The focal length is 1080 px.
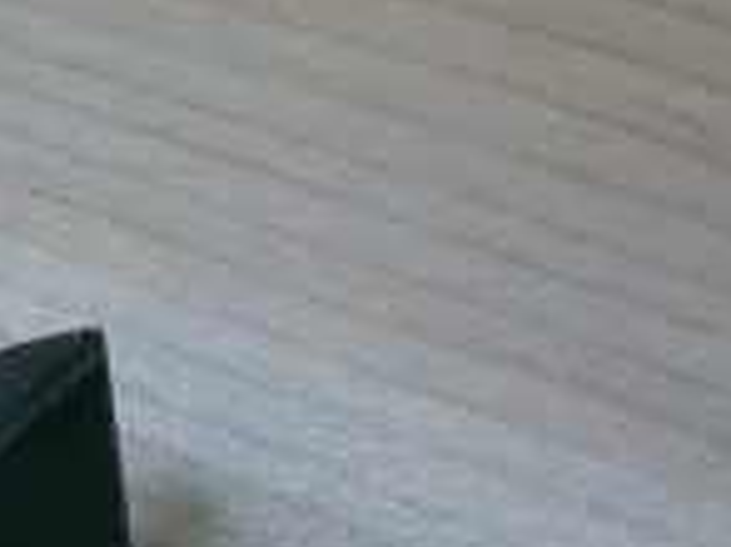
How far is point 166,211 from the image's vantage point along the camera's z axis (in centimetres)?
11.9

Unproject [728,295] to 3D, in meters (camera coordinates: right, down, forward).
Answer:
(0.037, 0.002, 0.105)

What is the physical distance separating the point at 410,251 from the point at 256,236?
1.6 cm

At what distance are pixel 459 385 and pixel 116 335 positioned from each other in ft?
0.11

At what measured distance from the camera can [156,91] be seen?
0.415ft

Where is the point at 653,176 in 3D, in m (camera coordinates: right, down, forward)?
(0.031, -0.010, 0.112)

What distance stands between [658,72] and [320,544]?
63mm

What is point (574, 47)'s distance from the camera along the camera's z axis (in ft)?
0.40

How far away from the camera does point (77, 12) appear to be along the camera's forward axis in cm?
13.4

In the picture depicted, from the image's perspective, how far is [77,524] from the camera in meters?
0.08

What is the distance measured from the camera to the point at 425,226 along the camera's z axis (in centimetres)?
11.3

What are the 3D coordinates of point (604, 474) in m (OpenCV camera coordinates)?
(0.022, 0.019, 0.098)

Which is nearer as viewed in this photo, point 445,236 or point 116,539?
point 116,539

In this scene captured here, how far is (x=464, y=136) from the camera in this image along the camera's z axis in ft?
0.39

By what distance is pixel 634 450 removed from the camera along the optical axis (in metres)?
0.10

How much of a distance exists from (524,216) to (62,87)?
5.5cm

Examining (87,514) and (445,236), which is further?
(445,236)

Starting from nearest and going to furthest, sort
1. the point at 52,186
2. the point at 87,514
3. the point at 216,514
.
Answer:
1. the point at 87,514
2. the point at 216,514
3. the point at 52,186

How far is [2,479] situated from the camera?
72 mm

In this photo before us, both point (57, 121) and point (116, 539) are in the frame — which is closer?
point (116, 539)

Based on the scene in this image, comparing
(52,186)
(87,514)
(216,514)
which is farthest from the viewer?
(52,186)

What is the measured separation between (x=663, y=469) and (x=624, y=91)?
4.4 cm
